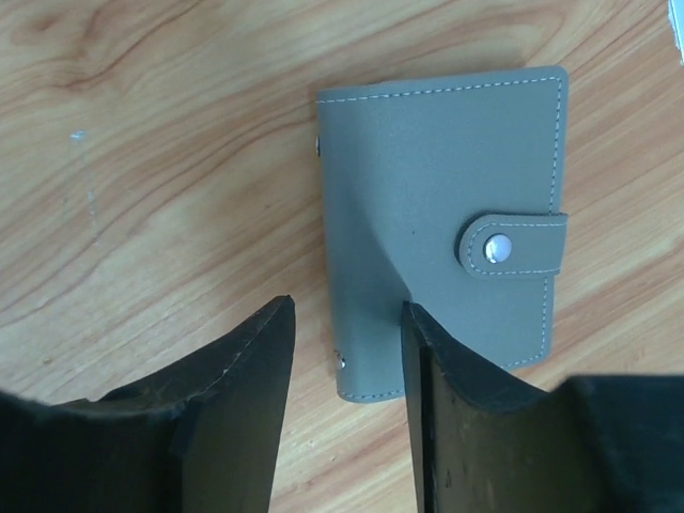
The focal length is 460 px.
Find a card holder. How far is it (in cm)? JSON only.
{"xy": [442, 146], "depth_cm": 13.5}
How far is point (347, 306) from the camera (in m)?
0.149
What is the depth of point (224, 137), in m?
0.138
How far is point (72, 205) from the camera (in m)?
0.134
